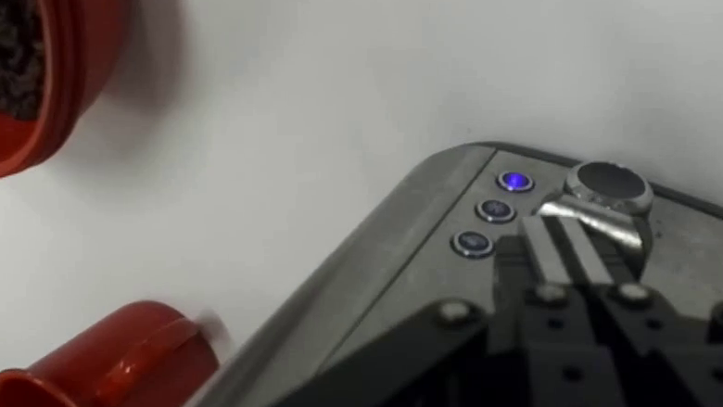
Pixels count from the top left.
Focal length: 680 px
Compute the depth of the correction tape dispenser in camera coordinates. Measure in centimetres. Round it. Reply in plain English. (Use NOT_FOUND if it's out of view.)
NOT_FOUND

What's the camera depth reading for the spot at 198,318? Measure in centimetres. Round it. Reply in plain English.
Somewhere near 40cm.

